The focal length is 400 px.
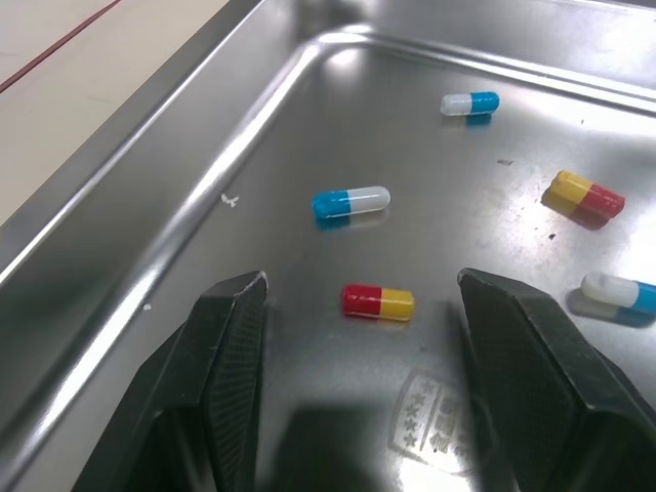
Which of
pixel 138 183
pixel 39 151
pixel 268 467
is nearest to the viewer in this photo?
pixel 268 467

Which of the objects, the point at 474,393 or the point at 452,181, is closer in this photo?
the point at 474,393

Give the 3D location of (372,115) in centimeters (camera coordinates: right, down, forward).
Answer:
(1.5, -4.8, 14.1)

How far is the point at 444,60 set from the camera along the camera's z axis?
6.14 inches

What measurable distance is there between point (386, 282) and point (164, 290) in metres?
0.059

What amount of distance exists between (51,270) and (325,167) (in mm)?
80

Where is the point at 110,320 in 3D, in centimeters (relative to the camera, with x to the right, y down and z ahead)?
(-5.6, 1.8, 10.2)

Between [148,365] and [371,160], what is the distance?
89 millimetres

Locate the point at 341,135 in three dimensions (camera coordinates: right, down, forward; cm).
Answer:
(0.4, -3.9, 13.6)

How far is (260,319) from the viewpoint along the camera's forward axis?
0.101 meters

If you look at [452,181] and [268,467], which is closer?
[268,467]

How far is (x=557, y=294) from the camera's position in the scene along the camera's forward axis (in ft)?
0.341

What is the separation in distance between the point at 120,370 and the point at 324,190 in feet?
0.240

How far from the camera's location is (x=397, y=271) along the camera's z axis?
10.9cm

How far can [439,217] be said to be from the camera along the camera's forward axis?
118 millimetres

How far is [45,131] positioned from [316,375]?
0.130 meters

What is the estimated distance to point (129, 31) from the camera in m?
0.174

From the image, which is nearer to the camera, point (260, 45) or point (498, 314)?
point (498, 314)

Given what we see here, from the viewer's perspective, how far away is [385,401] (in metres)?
0.092

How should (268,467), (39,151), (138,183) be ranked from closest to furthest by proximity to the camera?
(268,467) < (138,183) < (39,151)

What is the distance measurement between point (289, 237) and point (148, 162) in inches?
1.80

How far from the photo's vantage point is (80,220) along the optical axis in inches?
4.00

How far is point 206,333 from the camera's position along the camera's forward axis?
0.244ft
